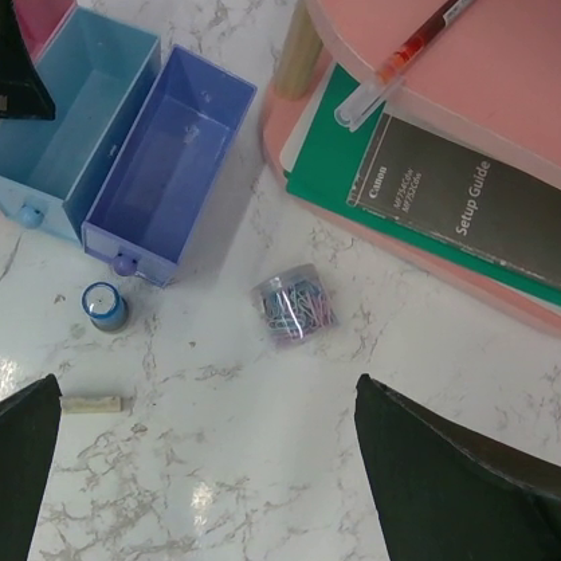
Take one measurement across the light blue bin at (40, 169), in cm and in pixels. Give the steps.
Real size ≈ 17.6 cm
Opposite edges: (18, 220), (112, 21)
Size in the image = √((112 − 18)² + (220 − 21)²) = 220 px
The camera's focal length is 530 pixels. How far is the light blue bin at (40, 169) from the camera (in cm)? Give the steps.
Depth = focal length × real size / size in the image = 530 × 17.6 / 220 = 42.4 cm
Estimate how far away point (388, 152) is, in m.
0.44
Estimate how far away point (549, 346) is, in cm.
46.4
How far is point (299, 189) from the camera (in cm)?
44.1
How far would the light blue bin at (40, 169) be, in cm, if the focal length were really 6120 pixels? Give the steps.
Depth = focal length × real size / size in the image = 6120 × 17.6 / 220 = 489.6 cm
